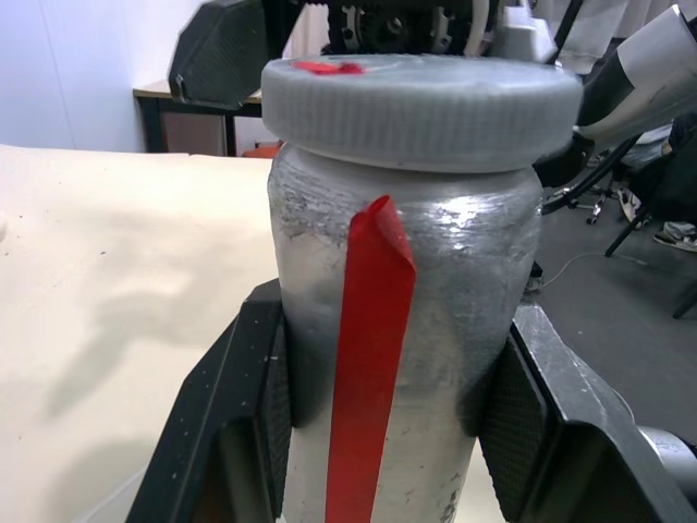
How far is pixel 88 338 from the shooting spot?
317 millimetres

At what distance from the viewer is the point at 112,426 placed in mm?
254

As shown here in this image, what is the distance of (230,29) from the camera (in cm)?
10.7

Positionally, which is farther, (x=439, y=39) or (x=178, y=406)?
(x=439, y=39)

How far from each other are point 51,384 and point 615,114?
1.407 feet

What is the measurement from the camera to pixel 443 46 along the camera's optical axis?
0.12 m

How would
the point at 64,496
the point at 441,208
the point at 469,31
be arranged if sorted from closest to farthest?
the point at 441,208 → the point at 469,31 → the point at 64,496

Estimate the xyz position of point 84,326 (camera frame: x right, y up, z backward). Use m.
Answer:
(-0.206, -0.051, -0.329)

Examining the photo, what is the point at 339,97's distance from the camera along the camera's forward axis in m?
0.06

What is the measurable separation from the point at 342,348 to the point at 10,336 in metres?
0.36

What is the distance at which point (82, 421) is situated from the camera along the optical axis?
25.6 centimetres

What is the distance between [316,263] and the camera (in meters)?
0.06

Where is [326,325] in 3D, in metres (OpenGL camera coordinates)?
(-0.004, -0.010, -0.066)

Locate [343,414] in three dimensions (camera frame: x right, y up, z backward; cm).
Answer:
(-0.1, -2.5, -7.0)

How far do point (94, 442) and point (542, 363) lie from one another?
26.7 centimetres

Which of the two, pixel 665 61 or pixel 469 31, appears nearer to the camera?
pixel 469 31

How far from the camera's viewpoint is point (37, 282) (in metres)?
0.38

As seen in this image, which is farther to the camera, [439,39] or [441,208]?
[439,39]

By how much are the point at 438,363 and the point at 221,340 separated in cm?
3.5

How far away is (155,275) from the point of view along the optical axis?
394 mm

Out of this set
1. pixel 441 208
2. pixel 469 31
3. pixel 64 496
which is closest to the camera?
pixel 441 208

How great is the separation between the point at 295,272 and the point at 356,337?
0.01 meters

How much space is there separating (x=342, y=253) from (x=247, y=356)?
0.073 feet
